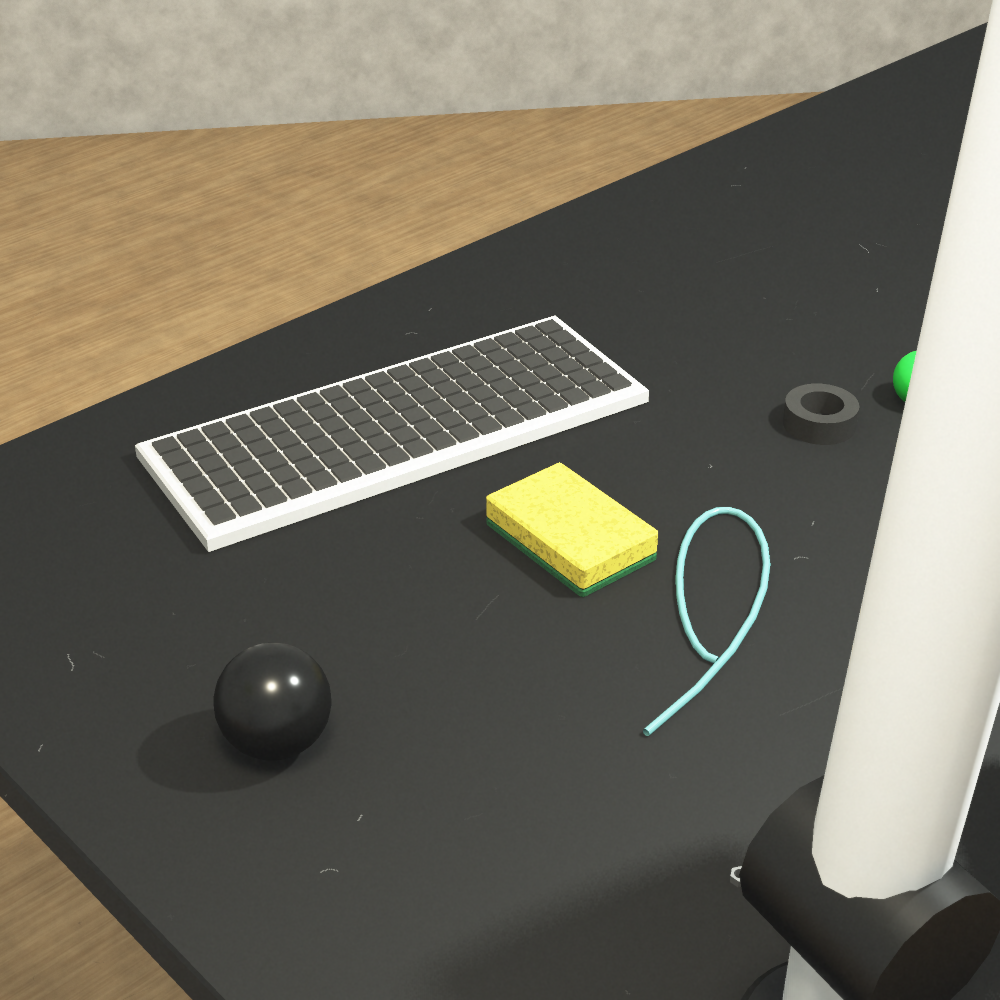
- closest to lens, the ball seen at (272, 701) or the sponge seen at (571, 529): The ball.
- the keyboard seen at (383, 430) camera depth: 47.8 inches.
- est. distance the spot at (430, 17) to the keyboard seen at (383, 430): 104.7 inches.
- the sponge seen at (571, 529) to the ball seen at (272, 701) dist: 10.4 inches.
